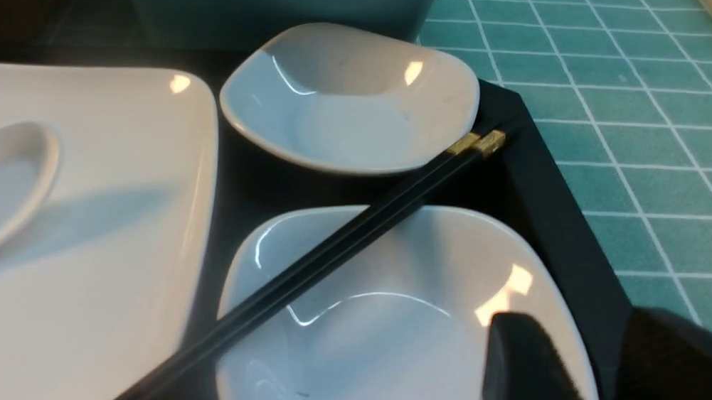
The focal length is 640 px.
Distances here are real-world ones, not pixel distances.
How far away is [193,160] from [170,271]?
2.63 inches

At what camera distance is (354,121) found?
0.360 metres

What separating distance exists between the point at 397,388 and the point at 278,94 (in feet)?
0.595

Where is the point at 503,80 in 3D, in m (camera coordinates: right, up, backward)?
(0.095, 0.077, -0.417)

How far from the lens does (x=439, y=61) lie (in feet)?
1.196

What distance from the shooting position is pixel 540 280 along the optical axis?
24.5 cm

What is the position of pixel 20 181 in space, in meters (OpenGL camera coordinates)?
(-0.151, 0.008, -0.290)

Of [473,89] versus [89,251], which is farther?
[473,89]

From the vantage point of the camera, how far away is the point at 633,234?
0.322 m

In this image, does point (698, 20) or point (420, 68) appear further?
point (698, 20)

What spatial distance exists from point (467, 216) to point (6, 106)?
23.6 centimetres

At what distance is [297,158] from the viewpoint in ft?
0.954

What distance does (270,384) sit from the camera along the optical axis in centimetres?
22.5

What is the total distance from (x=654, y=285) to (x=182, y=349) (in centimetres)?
21.1

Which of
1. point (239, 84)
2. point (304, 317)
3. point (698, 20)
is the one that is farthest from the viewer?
point (698, 20)

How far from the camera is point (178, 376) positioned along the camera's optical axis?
0.695 ft

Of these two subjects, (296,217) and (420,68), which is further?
(420,68)

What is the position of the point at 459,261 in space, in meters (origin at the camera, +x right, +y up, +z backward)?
(0.042, -0.025, -0.265)

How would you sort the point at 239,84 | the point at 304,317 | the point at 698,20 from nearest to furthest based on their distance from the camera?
the point at 304,317, the point at 239,84, the point at 698,20

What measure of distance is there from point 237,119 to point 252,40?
0.108 metres

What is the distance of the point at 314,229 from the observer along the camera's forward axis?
263mm

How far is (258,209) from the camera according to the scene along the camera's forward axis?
30.2cm

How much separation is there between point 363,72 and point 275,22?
60 mm
